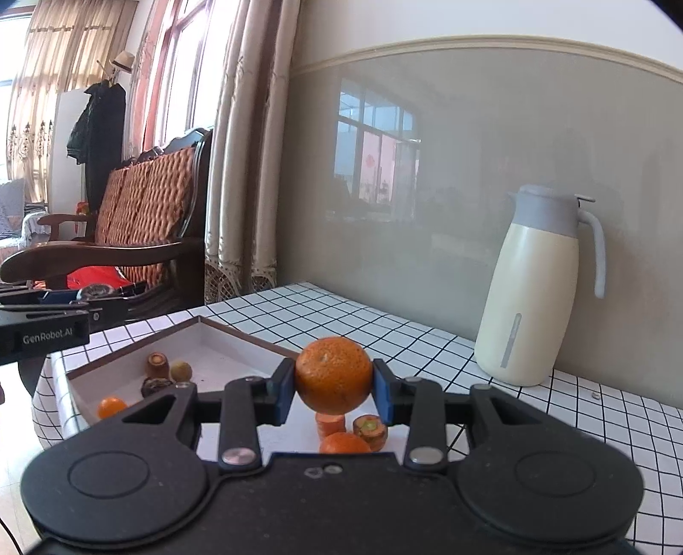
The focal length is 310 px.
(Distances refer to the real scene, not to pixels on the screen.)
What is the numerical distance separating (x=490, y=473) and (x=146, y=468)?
0.066m

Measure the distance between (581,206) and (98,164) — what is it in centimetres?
246.9

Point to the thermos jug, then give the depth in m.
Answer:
(534, 295), 0.349 m

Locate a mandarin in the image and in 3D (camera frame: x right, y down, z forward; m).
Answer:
(334, 376), at (0.000, 0.033, 0.121)

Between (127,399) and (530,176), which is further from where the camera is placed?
(530,176)

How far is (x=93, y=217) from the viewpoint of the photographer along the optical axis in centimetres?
174.7

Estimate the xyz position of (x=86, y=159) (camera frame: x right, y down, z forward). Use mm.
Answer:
(-1735, -925, 1581)

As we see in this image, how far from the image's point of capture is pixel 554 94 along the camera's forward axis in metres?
0.352

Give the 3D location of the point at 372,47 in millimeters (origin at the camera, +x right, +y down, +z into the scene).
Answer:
(83, -536, 547)

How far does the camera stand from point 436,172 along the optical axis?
528 mm

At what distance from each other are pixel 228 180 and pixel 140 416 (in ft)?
2.308

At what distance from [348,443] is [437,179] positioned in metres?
0.471

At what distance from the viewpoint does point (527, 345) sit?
0.359m

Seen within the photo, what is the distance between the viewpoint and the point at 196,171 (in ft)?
2.609

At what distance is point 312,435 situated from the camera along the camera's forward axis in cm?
28.3

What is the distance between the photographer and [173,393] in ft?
0.263

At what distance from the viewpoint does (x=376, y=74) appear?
1.828 feet

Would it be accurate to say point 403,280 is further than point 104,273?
No

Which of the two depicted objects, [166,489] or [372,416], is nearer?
[166,489]
